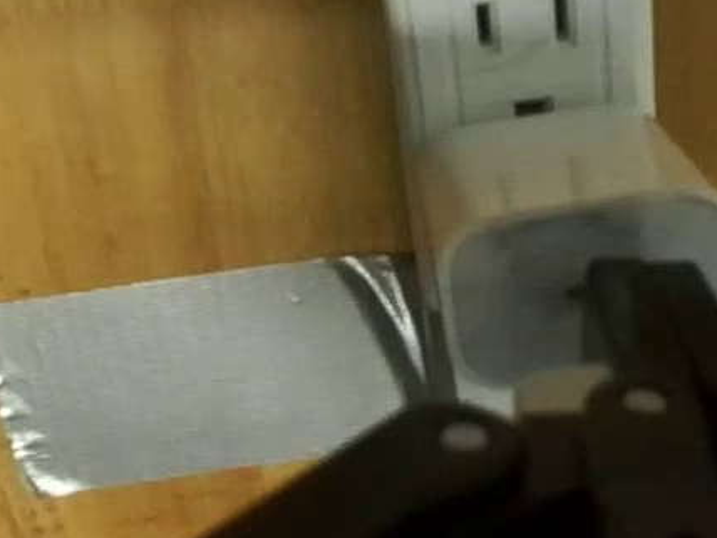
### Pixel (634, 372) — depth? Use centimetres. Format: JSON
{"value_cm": 13.5}

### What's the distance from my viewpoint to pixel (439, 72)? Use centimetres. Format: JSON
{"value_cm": 20.5}

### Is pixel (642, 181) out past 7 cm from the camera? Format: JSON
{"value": true}

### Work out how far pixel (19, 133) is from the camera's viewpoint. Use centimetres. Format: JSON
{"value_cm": 23.9}

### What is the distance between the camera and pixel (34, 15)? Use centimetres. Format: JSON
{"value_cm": 22.9}

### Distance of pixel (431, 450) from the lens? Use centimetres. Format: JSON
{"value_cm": 11.6}

